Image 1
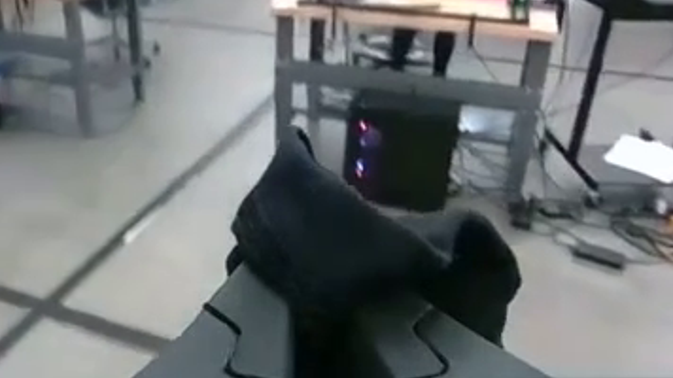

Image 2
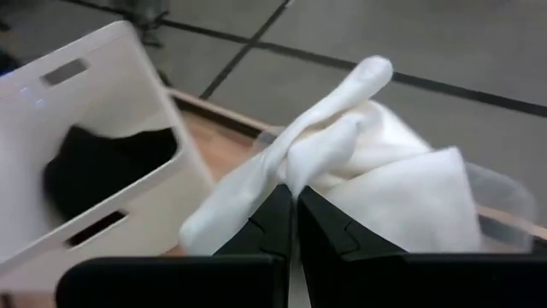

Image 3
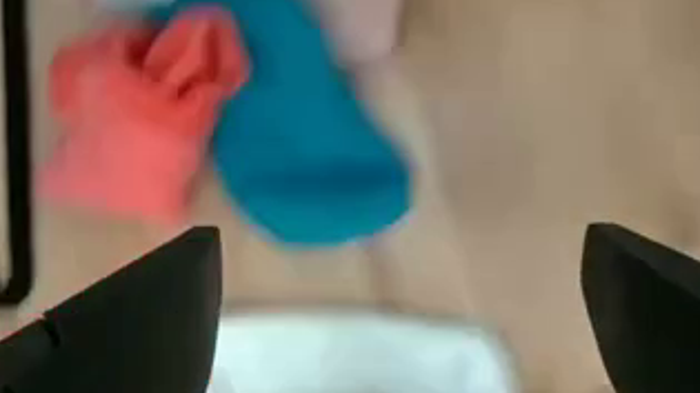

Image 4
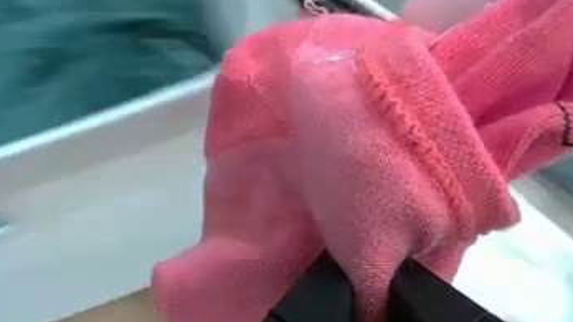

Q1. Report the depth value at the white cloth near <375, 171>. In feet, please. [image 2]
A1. ~0.4ft

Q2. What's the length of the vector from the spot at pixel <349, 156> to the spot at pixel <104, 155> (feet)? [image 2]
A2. ~1.6ft

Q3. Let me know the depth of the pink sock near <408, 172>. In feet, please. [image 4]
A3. ~0.3ft

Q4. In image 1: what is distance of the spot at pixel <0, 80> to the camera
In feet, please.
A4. ~11.6ft

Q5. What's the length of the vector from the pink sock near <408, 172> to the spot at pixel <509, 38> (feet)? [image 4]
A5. ~0.1ft

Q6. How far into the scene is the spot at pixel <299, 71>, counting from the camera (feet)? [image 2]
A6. ~6.1ft

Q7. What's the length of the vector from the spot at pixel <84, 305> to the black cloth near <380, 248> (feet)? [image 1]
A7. ~7.6ft

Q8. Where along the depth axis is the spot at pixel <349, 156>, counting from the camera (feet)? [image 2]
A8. ~0.4ft

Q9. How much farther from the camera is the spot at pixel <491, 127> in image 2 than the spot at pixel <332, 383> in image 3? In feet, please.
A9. 3.5ft

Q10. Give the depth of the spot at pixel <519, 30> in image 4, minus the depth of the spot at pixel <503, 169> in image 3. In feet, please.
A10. -0.6ft

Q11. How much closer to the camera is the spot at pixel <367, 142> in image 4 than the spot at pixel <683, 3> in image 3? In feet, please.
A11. 0.6ft

